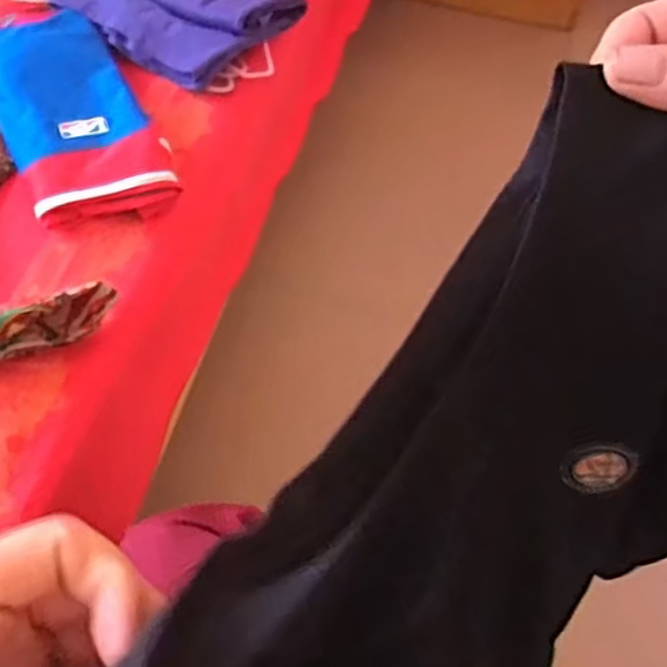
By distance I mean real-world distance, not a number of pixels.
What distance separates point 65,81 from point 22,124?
0.243ft

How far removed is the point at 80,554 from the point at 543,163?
0.648 feet

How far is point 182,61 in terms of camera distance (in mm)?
757

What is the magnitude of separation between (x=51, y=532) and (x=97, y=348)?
394 millimetres

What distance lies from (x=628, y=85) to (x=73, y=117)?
0.563 m

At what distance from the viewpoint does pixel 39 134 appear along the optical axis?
0.670 m

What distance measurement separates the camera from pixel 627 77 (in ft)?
0.876

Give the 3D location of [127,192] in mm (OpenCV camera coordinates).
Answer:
(-182, -125, 644)

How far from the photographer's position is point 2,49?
2.405 feet

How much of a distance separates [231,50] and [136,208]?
231 mm

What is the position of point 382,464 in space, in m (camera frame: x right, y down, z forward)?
(0.015, 0.042, 0.260)

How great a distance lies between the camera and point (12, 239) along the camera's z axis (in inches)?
24.77

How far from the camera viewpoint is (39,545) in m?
0.217

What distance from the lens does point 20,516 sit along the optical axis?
52.1cm

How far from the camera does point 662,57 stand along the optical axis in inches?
10.34

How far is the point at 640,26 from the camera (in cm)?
28.4

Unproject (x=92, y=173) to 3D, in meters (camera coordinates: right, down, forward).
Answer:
(-0.215, -0.143, 0.647)
